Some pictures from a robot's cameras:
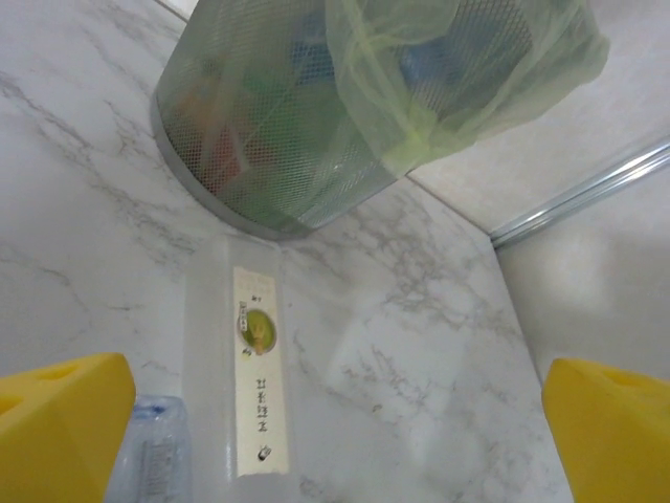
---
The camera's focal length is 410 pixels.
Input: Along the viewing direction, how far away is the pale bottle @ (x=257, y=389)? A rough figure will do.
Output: 24 cm
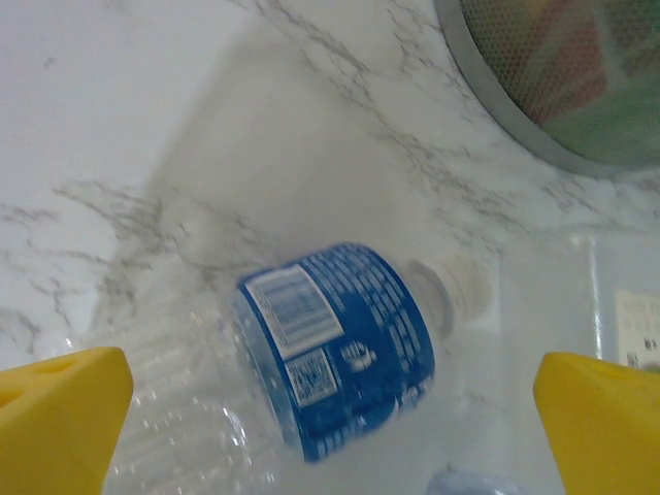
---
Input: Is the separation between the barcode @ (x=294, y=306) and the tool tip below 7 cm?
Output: yep
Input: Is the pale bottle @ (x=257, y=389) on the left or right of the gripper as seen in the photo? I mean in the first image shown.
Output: left
